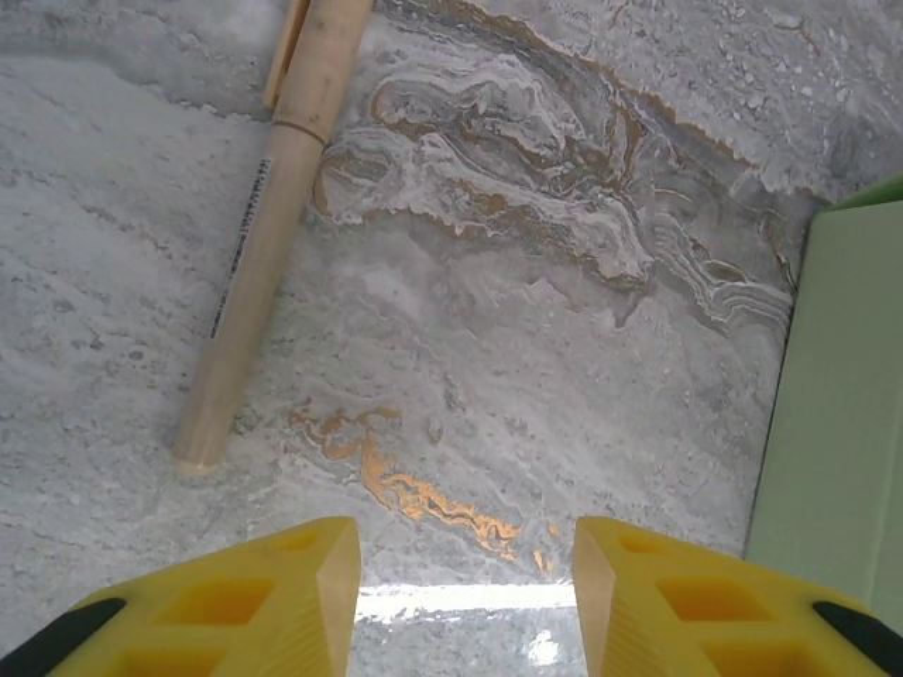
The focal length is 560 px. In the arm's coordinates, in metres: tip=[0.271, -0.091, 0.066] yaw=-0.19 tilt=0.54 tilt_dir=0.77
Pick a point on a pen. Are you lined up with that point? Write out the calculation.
Pen: pixel (268, 240)
Where the gripper would land: (398, 472)
Offset right in the image ≈ -0.032 m
Offset up in the image ≈ 0.056 m
Image right, in the arm's axes = (cos(yaw), sin(yaw)) = (cos(-0.19), sin(-0.19)) = (0.982, -0.189)
Image up, in the arm's axes = (-sin(yaw), cos(yaw)) = (0.189, 0.982)
Move = offset right * image right + offset up * image up = -0.032 * (0.982, -0.189) + 0.056 * (0.189, 0.982) = (-0.021, 0.061) m
Goal = tip + move = (0.271, -0.091) + (-0.021, 0.061) = (0.250, -0.030) m
Distance to move = sqrt((-0.021)^2 + 0.061^2) = 0.065 m
Lined up (within 0.02 m)? 0.065 >= 0.02, so no
